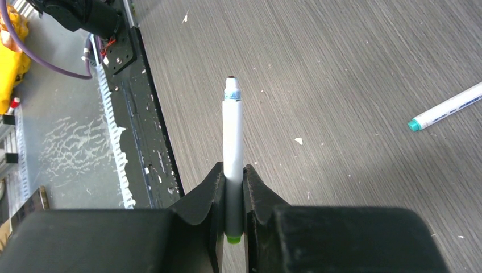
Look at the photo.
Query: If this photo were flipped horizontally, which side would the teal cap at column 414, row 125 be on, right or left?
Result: left
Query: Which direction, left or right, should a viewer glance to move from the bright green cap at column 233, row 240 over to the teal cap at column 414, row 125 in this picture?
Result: right
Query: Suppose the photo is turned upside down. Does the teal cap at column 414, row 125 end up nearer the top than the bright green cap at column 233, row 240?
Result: no
